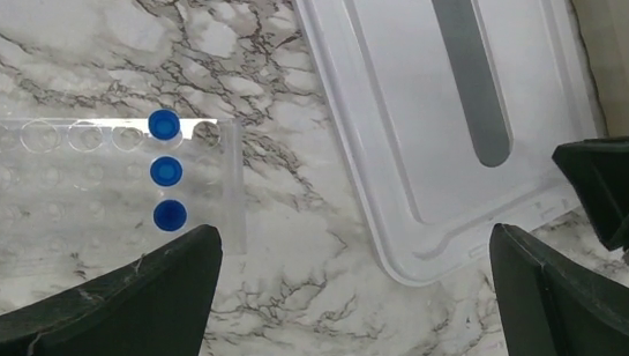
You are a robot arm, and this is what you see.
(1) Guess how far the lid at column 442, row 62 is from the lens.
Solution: 355 mm.
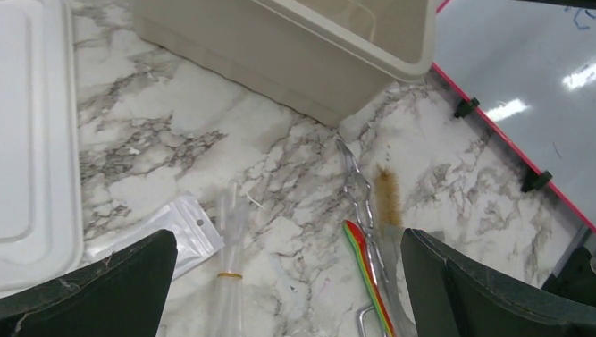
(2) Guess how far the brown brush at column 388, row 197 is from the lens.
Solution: 449 mm.
